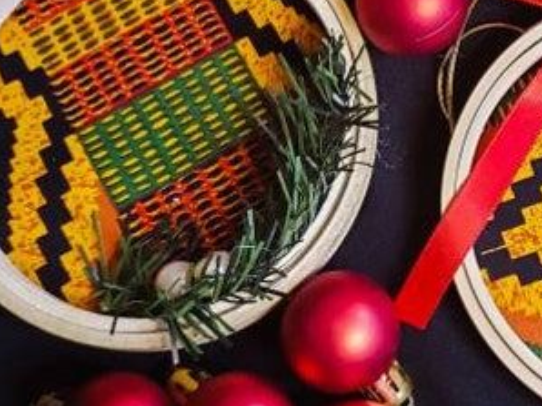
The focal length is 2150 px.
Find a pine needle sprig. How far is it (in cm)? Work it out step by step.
Pixel: (266, 226)
Edges: (160, 321), (359, 75)
Size in the image = sqrt((359 - 160)^2 + (321 - 75)^2) = 316 px
True size: about 7.5 cm
Depth = focal length * true size / size in the image = 2150 * 7.5 / 316 = 51.0 cm
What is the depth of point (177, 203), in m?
0.517
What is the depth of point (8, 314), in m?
0.524
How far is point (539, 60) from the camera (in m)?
0.524
